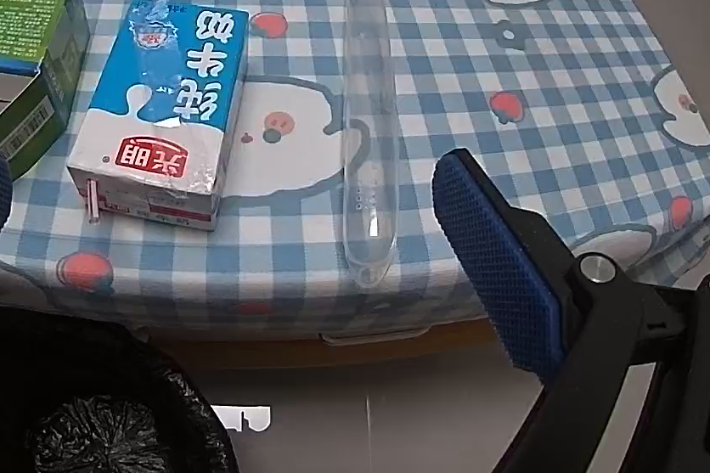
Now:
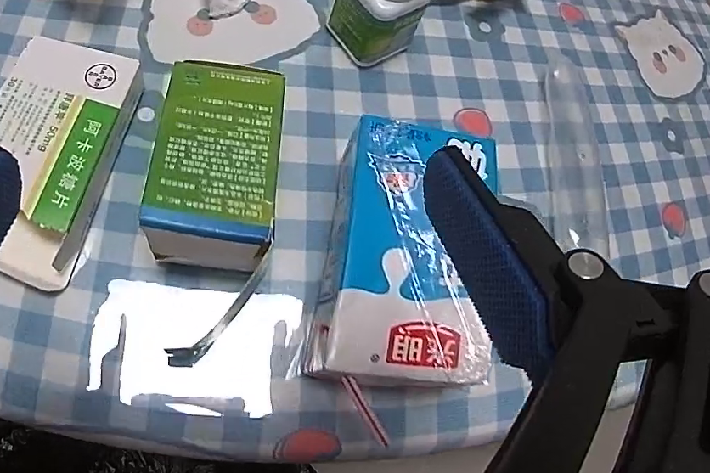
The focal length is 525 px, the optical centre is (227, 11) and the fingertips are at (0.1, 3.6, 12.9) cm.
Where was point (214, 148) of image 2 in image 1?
[14, 18]
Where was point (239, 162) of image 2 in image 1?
[28, 25]
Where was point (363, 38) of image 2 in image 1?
out of view
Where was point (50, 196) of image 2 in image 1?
out of view
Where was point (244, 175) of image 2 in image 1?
[30, 32]
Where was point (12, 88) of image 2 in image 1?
out of view
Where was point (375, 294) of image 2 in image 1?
[116, 114]
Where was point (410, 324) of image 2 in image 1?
[141, 138]
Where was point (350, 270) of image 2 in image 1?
[98, 96]
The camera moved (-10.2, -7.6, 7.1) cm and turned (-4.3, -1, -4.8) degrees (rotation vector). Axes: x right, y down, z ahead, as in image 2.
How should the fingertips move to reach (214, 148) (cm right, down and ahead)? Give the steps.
Match in image 1: (14, 18)
Lens distortion: too large to triangulate
Estimated depth ≈ 19.1 cm
Right of the camera = (x − centre x) × depth ÷ focal length = (214 − 227) × 19.1 ÷ 525 = -0.5 cm
Down from the camera = (y − centre y) × depth ÷ focal length = (148 − 11) × 19.1 ÷ 525 = 5.0 cm
From the fingertips = (right, down, depth) − fingertips = (-0.5, 5.0, 19.1) − (0.1, 3.6, 12.9) = (-0.6, 1.4, 6.2) cm
Is that point where the fingertips would close? no
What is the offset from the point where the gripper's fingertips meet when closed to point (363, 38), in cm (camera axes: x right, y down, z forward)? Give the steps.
Match in image 1: out of view, so can't triangulate
Estimated depth ≈ 26.6 cm
Right of the camera = (x − centre x) × depth ÷ focal length = (363 − 227) × 26.6 ÷ 525 = 6.9 cm
Down from the camera = (y − centre y) × depth ÷ focal length = (38 − 11) × 26.6 ÷ 525 = 1.4 cm
From the fingertips = (right, down, depth) − fingertips = (6.9, 1.4, 26.6) − (0.1, 3.6, 12.9) = (6.8, -2.2, 13.7) cm
Is that point where the fingertips would close? no
